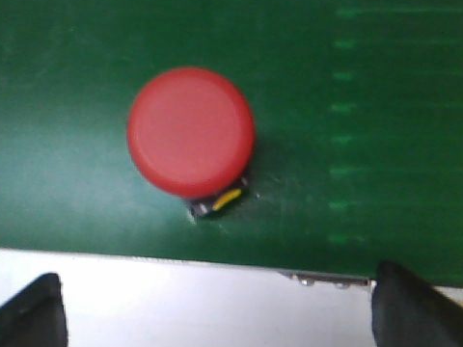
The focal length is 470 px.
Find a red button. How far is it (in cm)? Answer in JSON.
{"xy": [191, 123], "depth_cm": 13.0}
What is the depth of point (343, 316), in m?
0.27
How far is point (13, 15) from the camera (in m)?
0.22
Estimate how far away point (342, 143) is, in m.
0.21
